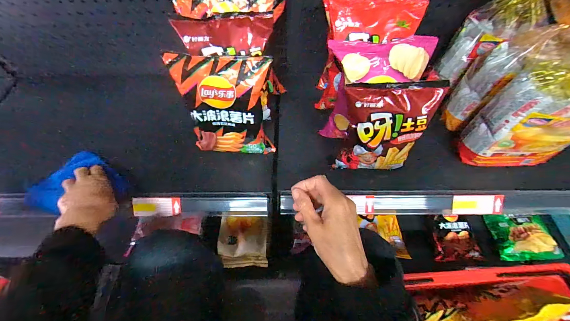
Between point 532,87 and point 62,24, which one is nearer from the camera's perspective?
point 532,87

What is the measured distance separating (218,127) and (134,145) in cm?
32.9

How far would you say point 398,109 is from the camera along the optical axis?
0.38 meters

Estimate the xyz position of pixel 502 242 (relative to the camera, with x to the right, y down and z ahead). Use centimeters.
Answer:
(59.2, 22.4, 68.5)

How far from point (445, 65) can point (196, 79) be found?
0.51 meters

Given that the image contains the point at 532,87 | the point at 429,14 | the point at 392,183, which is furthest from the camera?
the point at 392,183

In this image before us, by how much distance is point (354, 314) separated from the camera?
51.8 centimetres

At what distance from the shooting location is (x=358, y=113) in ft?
1.26

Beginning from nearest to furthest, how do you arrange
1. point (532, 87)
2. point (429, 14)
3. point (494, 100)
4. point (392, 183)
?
point (532, 87) → point (494, 100) → point (429, 14) → point (392, 183)

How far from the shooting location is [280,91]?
1.982 feet

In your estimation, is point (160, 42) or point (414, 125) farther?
point (160, 42)

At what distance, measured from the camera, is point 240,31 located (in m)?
0.42

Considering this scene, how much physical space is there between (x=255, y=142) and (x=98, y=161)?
33.4 cm

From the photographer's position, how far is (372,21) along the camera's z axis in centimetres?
45.4

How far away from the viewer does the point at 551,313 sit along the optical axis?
549 mm

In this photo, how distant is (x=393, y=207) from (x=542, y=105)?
16.13 inches

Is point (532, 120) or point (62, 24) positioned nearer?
point (532, 120)

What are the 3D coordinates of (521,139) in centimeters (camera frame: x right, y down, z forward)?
(39.5, -3.5, 42.1)

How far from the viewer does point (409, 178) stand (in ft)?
2.11

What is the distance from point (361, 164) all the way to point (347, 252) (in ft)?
0.63

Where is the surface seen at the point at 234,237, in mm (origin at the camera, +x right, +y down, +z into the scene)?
(-137, 207, 682)

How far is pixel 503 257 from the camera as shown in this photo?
68.4cm

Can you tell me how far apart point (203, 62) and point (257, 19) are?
0.12 metres
